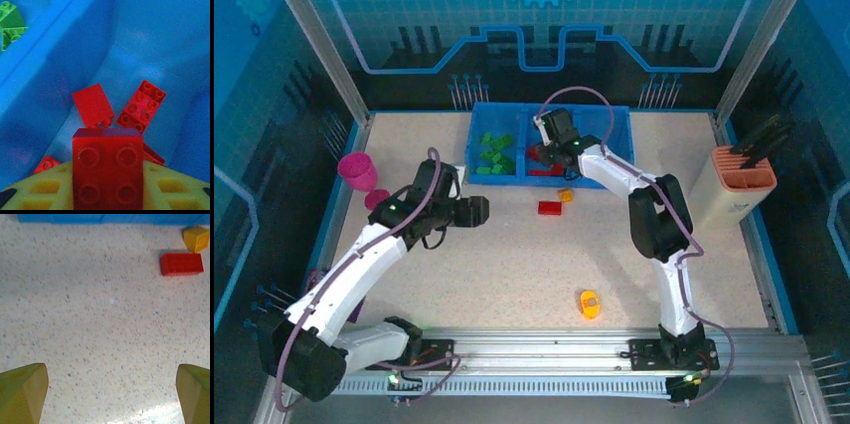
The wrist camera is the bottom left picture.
L/R of the yellow lego seen at <197, 238> w.r.t. gripper: Right
sideways move to the red lego seen at <181, 264>: 4 inches right
gripper advance to level with the yellow lego seen at <197, 238>: 10 inches
end effector advance needed to reach the red lego seen at <181, 264>: 9 inches
